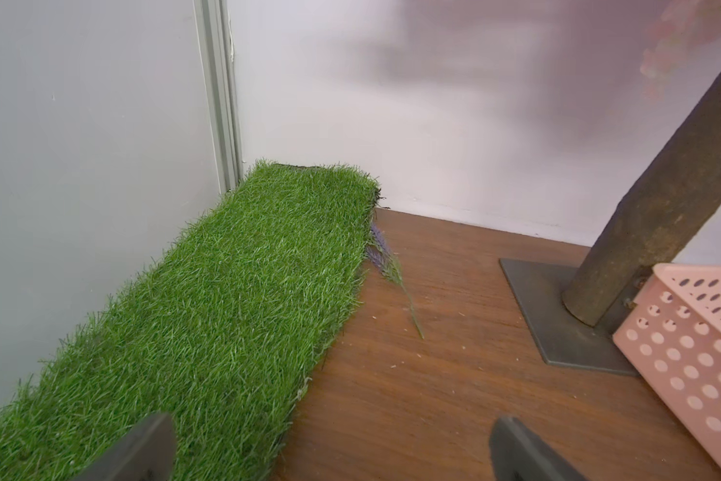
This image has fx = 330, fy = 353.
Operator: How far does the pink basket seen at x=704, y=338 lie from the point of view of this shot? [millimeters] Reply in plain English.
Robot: Around 245 mm.
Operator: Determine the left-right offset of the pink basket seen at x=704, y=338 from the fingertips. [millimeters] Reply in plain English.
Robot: Roughly 285 mm right.
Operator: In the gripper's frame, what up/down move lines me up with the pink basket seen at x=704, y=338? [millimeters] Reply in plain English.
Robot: The gripper should go 96 mm down.
